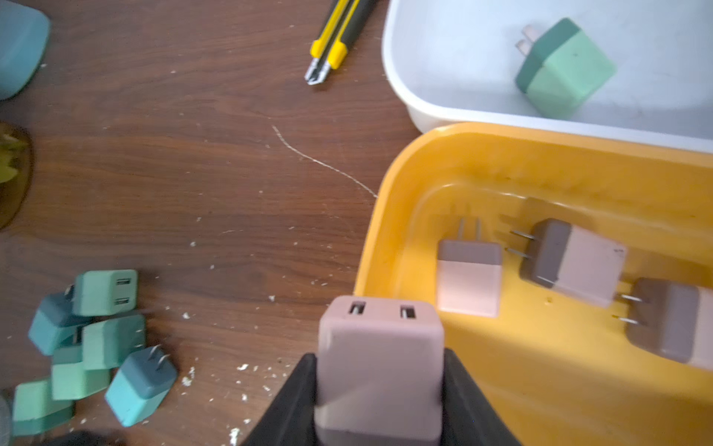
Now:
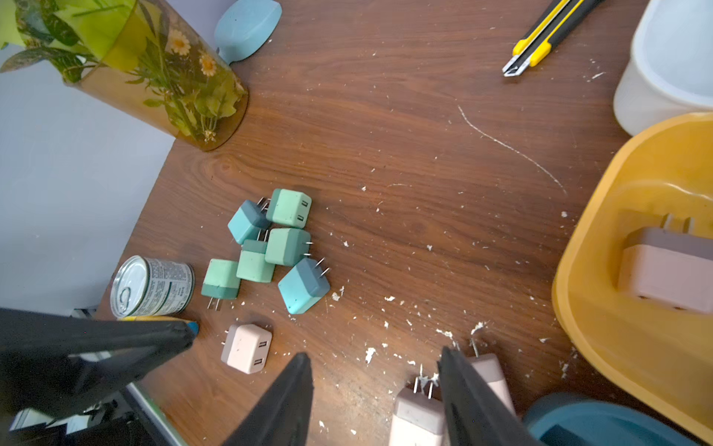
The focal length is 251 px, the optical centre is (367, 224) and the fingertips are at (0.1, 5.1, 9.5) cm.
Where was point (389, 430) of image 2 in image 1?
out of view
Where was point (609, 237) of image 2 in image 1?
[430, 247]
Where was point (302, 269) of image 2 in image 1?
[127, 370]
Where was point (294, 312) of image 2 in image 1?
[132, 423]
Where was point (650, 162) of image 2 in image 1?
[433, 171]
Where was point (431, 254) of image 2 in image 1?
[275, 304]
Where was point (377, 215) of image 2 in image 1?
[213, 273]
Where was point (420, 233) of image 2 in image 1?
[260, 284]
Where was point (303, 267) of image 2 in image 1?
[128, 368]
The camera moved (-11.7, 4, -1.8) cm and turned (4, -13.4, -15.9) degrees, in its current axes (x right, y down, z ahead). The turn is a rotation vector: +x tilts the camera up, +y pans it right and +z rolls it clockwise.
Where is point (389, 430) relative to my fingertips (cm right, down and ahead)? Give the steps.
Same point in image 1: out of view, so can't triangulate
Estimated depth ≈ 23.3 cm
Right of the camera ≈ 2.0 cm
Down from the camera ≈ 17.9 cm
Offset = (right, down, depth) - fingertips = (2.0, 17.9, 23.3) - (0.1, 5.1, 9.5) = (1.9, 12.8, 13.8) cm
Between the fingers? no
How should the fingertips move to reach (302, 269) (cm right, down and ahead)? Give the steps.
Same point in image 1: (127, 370)
Lens distortion: small
With the camera's turn undone = (127, 370) rotated by (-4, 13.4, 15.9) degrees = (188, 311)
Parallax in x = 188 - 302 = -114 px
Pixels from centre = 188 - 367 = -179 px
Depth = (focal length × move right - pixels from centre × move ahead) / parallax = (251 × (-11.7) - (-179) × (-1.8)) / (-114) = (-2936.7 - 322.2) / (-114) = -3258.9 / (-114) = 28.6 cm
Right of the camera ≈ -7.5 cm
Down from the camera ≈ 4.8 cm
Offset = (right, down, depth) - fingertips = (-7.5, 4.8, 28.6) - (0.1, 5.1, 9.5) = (-7.6, -0.3, 19.1) cm
Between the fingers? no
